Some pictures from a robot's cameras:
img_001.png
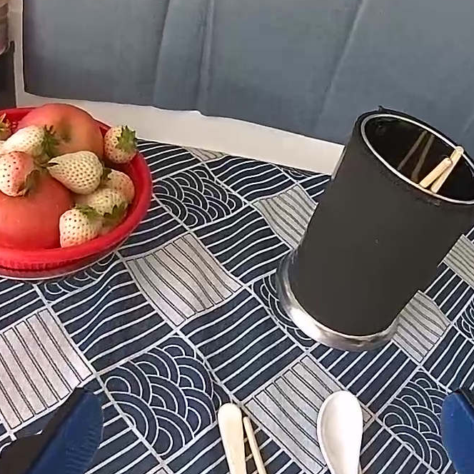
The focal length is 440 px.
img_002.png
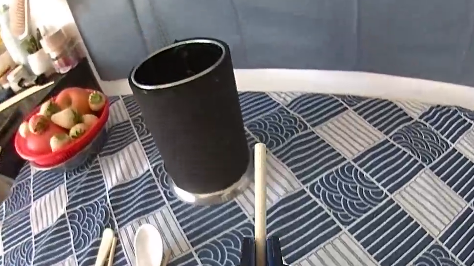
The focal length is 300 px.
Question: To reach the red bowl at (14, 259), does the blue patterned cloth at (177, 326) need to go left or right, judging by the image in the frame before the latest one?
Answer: Left

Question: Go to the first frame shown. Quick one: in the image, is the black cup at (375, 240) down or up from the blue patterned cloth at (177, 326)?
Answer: Up

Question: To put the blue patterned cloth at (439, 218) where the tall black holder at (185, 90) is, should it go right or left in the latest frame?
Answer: Left

